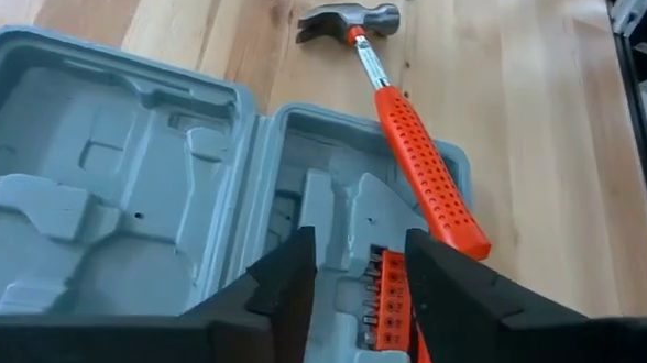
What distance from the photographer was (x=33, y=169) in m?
0.162

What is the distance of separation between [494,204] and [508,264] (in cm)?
4.1

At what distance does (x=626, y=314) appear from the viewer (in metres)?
0.245

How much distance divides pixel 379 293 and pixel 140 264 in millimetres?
113

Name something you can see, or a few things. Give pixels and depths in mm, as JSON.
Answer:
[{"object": "orange bit holder", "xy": [387, 304], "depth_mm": 175}]

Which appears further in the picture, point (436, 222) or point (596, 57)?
point (596, 57)

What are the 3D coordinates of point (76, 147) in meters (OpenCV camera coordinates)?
(-0.119, -0.016, 0.172)

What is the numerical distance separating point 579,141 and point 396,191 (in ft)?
0.634

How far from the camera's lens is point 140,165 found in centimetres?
17.6

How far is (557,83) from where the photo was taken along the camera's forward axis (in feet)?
0.995

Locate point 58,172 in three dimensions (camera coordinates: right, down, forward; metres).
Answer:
(-0.123, -0.004, 0.165)

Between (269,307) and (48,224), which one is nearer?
(269,307)

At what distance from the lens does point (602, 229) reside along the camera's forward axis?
26.4 centimetres

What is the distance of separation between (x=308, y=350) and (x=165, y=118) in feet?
0.448

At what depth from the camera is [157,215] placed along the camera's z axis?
166mm

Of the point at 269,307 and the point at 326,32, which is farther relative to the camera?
the point at 326,32

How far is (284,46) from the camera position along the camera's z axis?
232mm

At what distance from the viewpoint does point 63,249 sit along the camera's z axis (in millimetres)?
154
